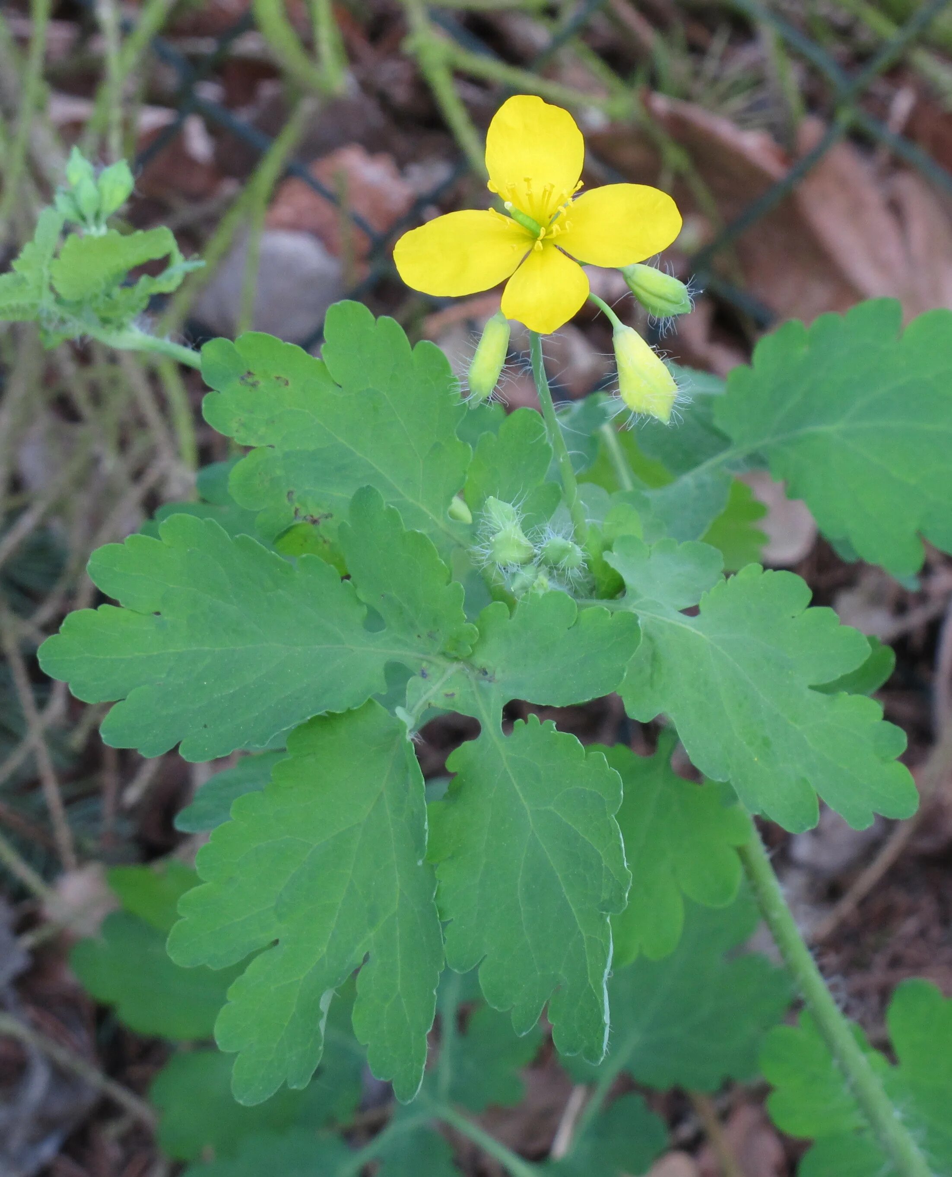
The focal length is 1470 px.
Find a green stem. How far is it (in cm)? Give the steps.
Location: (559, 441)
Opposite edges: (531, 331), (582, 545)
Apparent size = √((582 − 531)² + (545 − 331)²) = 220 px
True size ≈ 2.0 cm
Distance from the camera = focal length × true size ÷ apparent size = 1470 × 2.0 ÷ 220 = 13.4 cm
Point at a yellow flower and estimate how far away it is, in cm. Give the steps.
Location: (537, 224)
Opposite edges: (400, 273), (657, 189)
Apparent size = √((657 − 400)² + (273 − 189)²) = 270 px
True size ≈ 2.4 cm
Distance from the camera = focal length × true size ÷ apparent size = 1470 × 2.4 ÷ 270 = 13.1 cm
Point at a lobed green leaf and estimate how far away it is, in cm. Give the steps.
Location: (320, 906)
Opposite edges: (299, 1086), (348, 712)
Apparent size = √((348 − 299)² + (1086 − 712)²) = 377 px
True size ≈ 3.1 cm
Distance from the camera = focal length × true size ÷ apparent size = 1470 × 3.1 ÷ 377 = 12.1 cm
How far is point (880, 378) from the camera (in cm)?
14.4
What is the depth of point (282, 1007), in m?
0.120
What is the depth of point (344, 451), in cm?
13.1
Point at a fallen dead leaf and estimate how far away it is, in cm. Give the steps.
Location: (354, 195)
Opposite edges: (267, 220), (407, 184)
Apparent size = √((407 − 267)² + (220 − 184)²) = 145 px
True size ≈ 2.3 cm
Distance from the camera = focal length × true size ÷ apparent size = 1470 × 2.3 ÷ 145 = 23.3 cm
